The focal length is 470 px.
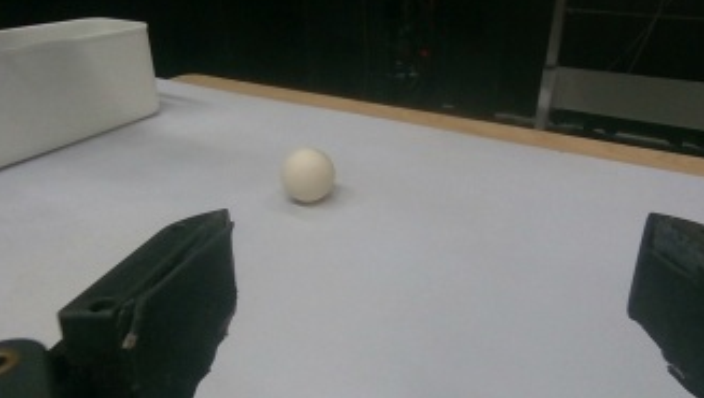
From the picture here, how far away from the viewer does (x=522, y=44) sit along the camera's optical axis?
192.1cm

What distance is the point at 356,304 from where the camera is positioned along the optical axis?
252 millimetres

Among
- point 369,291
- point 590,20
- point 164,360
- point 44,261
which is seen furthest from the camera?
point 590,20

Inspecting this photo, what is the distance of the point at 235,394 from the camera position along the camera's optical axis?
20.6cm

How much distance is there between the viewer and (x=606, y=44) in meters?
1.690

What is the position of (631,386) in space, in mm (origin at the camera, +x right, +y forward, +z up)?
(125, 197, -83)

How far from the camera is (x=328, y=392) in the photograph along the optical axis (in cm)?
20.4

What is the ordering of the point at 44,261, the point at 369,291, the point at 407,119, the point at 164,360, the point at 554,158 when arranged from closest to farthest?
the point at 164,360 → the point at 369,291 → the point at 44,261 → the point at 554,158 → the point at 407,119

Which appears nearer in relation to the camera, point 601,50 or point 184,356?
point 184,356

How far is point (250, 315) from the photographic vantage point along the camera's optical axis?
249mm

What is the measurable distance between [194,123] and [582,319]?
0.415 meters

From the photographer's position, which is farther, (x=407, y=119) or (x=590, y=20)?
(x=590, y=20)

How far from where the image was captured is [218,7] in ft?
6.178

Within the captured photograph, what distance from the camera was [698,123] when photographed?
1.450 metres

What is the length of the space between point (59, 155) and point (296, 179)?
24.8 centimetres

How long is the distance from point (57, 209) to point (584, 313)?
0.361 meters

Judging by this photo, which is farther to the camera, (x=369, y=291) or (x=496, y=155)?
(x=496, y=155)

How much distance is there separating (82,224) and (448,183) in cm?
26.7

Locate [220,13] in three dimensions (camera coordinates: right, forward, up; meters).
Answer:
(-0.514, 1.897, 0.730)

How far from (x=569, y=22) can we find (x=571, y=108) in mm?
351

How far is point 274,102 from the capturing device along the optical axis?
55.8cm

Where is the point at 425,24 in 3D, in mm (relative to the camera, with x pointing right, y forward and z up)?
(323, 2044, 762)

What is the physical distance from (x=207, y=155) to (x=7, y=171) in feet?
0.534
